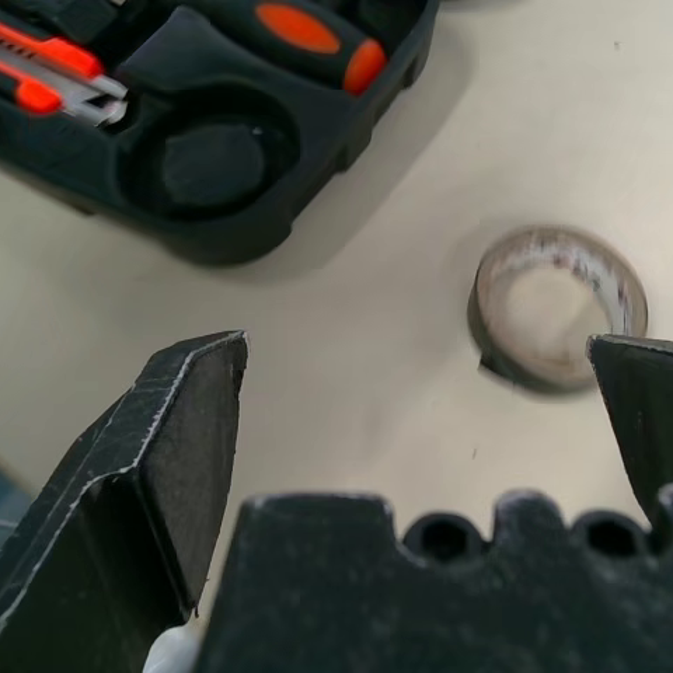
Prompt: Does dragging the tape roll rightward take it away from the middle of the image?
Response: yes

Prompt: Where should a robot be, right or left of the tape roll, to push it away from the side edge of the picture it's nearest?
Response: right

